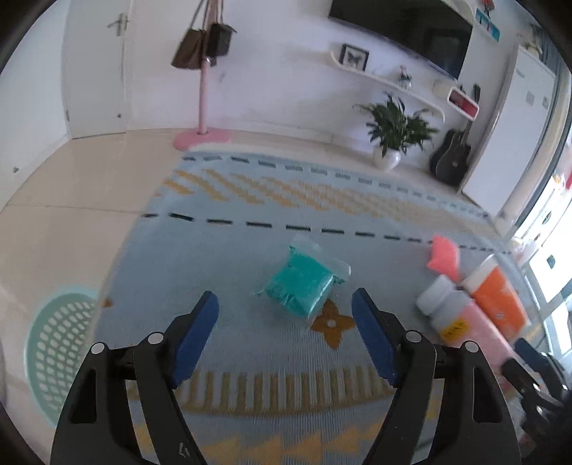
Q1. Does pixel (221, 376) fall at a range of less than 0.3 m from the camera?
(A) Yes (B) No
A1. (A)

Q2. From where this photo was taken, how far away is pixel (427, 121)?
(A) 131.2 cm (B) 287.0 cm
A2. (A)

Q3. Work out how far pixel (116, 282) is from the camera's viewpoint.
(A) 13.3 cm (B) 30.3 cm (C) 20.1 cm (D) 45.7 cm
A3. (A)

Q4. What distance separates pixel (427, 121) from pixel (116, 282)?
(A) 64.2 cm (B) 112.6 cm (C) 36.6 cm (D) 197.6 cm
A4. (D)

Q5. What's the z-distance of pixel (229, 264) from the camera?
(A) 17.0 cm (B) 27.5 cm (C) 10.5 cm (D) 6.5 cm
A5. (A)

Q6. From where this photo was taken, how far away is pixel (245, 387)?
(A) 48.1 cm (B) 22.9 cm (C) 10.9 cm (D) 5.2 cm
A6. (C)

